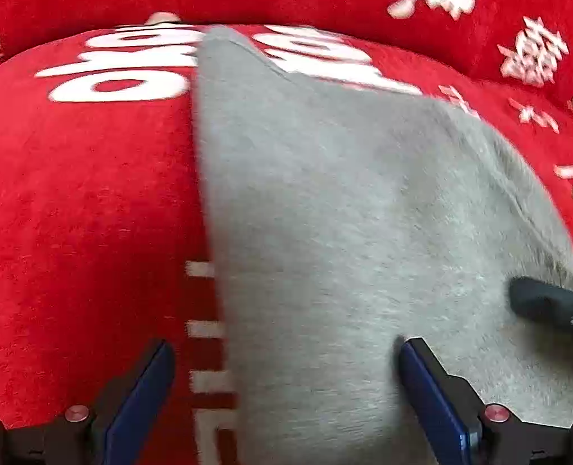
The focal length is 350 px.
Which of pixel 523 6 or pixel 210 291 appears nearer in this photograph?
pixel 210 291

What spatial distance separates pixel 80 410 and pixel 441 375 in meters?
0.101

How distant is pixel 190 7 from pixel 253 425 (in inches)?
17.00

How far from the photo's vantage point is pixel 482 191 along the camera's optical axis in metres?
0.169

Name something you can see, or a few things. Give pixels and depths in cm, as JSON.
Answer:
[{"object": "red cover", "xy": [31, 204], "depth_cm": 15.7}, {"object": "grey garment", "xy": [368, 232], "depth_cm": 14.7}]

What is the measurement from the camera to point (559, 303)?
0.387 ft

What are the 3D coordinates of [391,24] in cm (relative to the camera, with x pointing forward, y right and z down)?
(41.6, 14.9, -29.9)

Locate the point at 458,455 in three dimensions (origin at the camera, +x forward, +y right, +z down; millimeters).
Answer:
(63, 41, 53)

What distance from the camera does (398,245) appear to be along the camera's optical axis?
0.479 feet

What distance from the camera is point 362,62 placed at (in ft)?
1.196

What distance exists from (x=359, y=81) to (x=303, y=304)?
0.271 metres

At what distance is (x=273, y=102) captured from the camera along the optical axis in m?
0.193

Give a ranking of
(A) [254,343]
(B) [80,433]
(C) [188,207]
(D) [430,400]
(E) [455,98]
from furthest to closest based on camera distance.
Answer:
(E) [455,98], (C) [188,207], (A) [254,343], (D) [430,400], (B) [80,433]

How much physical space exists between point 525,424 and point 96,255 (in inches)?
7.08

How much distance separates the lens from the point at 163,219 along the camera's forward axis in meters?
0.170

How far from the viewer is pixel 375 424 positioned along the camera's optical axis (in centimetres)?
10.0

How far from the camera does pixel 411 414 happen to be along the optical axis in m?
0.102

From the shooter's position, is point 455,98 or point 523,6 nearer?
point 455,98
